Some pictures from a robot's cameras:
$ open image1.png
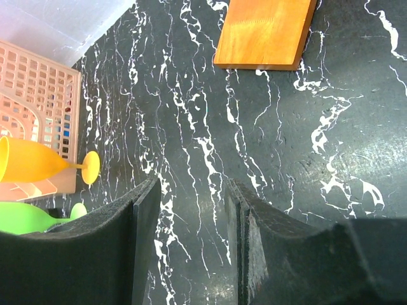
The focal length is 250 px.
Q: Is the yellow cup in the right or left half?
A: Left
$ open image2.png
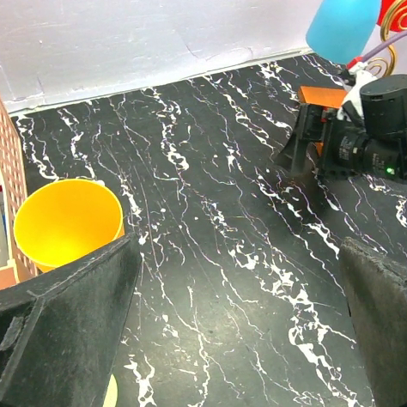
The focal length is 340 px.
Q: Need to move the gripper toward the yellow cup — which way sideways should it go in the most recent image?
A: Left
